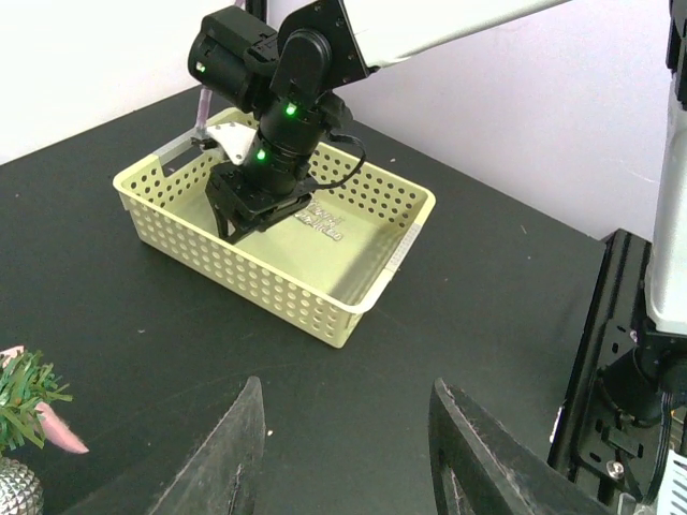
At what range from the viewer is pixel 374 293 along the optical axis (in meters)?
0.379

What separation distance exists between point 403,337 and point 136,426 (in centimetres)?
26.6

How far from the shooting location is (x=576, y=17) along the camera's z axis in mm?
533

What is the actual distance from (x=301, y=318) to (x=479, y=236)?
29.7 cm

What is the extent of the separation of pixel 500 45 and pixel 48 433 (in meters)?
0.670

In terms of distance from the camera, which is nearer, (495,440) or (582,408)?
(495,440)

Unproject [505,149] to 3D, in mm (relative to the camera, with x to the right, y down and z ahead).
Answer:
(258, -178, 676)

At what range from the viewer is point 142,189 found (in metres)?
0.455

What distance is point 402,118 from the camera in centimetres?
74.2

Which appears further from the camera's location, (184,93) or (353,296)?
(184,93)

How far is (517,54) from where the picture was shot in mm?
591

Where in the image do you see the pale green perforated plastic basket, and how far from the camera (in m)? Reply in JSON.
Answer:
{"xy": [354, 311], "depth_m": 0.363}

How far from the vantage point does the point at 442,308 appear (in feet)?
1.603

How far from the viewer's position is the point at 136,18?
0.604 metres

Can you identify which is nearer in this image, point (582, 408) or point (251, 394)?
point (251, 394)

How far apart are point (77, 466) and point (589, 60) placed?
719 mm

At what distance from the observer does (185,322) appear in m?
0.422

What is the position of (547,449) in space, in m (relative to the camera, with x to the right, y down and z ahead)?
(0.193, 0.180, 0.396)
